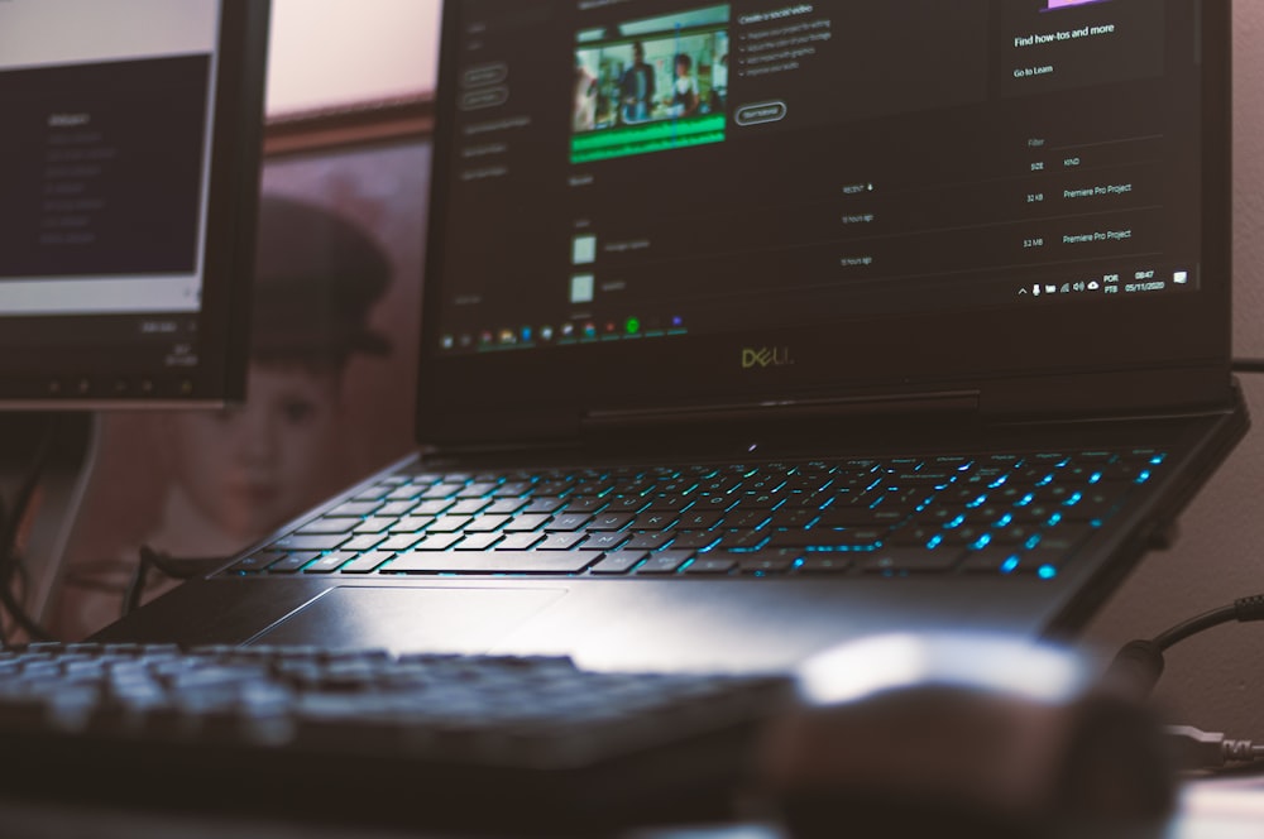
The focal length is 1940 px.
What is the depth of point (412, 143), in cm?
120.2
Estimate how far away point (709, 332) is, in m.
0.904
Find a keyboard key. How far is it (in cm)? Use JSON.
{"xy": [494, 561], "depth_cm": 80.1}
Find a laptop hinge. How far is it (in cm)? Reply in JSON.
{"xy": [788, 410], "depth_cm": 86.9}
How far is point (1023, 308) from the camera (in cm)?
82.6
